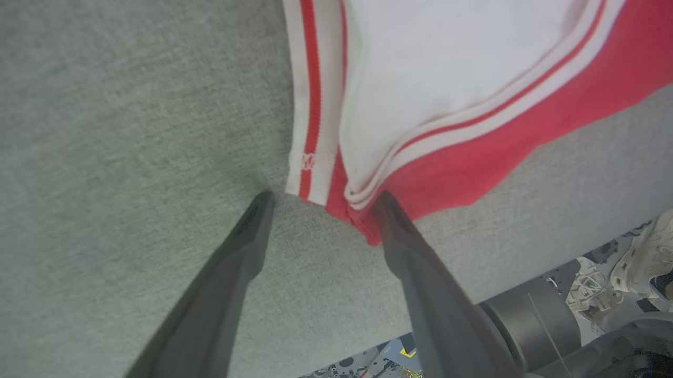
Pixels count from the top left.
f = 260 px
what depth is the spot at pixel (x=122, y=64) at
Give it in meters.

0.075 meters

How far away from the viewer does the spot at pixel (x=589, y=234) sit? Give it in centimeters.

15.4 centimeters

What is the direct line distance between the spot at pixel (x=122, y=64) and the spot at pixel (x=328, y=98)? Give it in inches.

2.5 inches

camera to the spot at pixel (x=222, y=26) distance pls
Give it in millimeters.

76 millimeters

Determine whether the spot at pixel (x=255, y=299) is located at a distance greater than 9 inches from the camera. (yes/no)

no

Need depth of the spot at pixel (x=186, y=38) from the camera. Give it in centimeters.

7.5 centimeters

